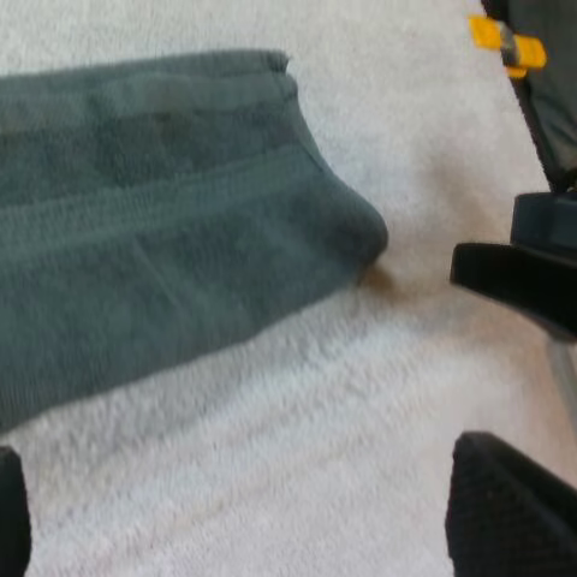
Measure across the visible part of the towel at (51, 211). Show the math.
Physical size ≈ 14.2 cm
Edges: (0, 79), (119, 384)
Size in the image = √((119 − 0)² + (384 − 79)²) = 327 px
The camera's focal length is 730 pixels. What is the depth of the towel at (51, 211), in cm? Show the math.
Depth = focal length × physical size ÷ size in the image = 730 × 14.2 ÷ 327 = 31.7 cm
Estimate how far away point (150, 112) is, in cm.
36.9
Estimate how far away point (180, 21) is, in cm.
39.8
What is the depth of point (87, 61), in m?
0.35
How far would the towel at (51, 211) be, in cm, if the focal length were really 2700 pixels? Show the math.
Depth = focal length × physical size ÷ size in the image = 2700 × 14.2 ÷ 327 = 117.2 cm
